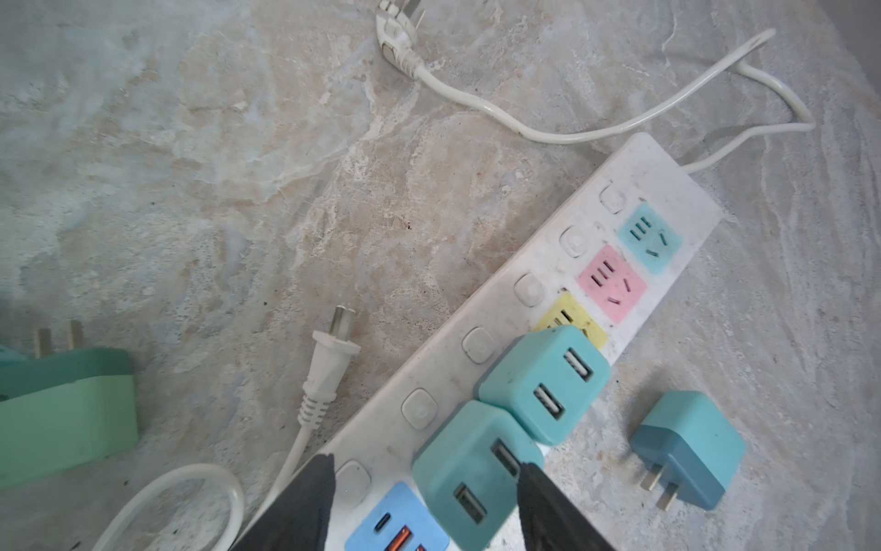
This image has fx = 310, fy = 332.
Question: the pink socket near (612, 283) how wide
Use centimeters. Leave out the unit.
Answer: 3

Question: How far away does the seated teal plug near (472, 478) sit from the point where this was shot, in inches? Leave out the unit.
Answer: 4

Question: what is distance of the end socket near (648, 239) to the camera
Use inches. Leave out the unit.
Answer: 7

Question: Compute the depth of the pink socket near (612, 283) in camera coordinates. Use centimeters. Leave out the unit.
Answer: 18

